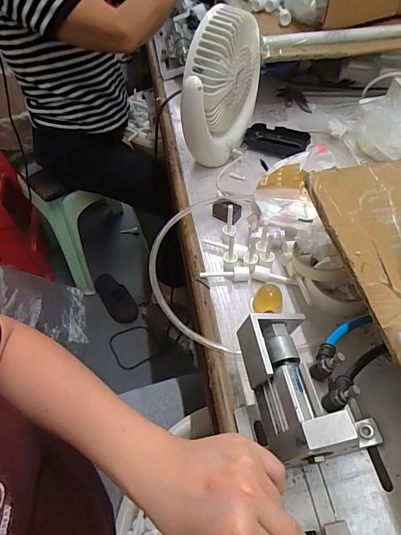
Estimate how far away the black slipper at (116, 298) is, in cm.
127.9
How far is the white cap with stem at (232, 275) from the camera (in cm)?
47.8
